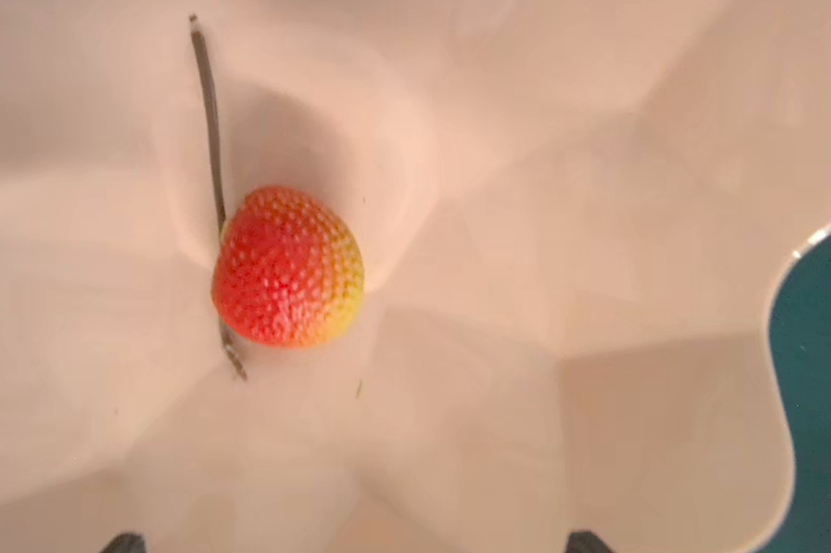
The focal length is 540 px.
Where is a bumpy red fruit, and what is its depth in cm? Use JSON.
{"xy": [288, 266], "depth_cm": 13.6}
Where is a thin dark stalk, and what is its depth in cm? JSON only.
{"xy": [212, 137], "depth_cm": 14.9}
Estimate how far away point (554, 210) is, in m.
0.155
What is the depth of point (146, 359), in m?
0.152
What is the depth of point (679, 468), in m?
0.135
